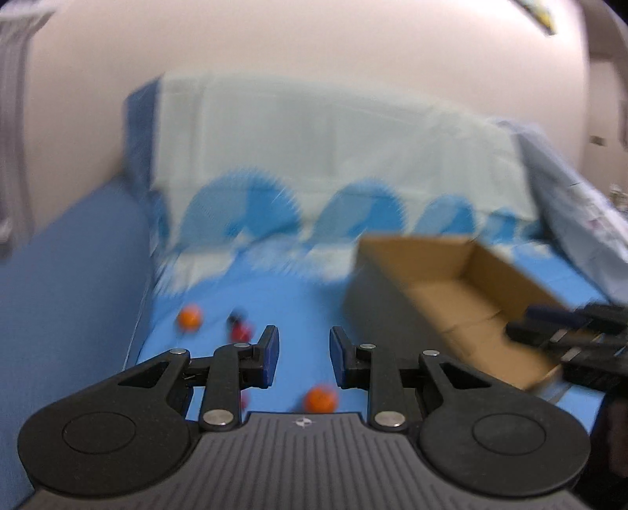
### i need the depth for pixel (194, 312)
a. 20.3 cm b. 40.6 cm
b

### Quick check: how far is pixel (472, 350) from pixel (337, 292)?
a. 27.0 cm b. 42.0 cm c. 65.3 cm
a

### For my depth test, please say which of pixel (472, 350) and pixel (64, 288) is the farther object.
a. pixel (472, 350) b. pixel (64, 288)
a

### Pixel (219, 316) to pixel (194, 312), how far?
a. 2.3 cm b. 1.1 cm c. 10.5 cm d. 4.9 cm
d

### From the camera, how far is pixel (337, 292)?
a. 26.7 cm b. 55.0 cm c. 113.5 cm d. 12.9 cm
b

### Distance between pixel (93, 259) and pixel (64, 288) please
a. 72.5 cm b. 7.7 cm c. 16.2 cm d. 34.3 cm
b

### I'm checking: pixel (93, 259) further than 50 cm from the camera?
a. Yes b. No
b

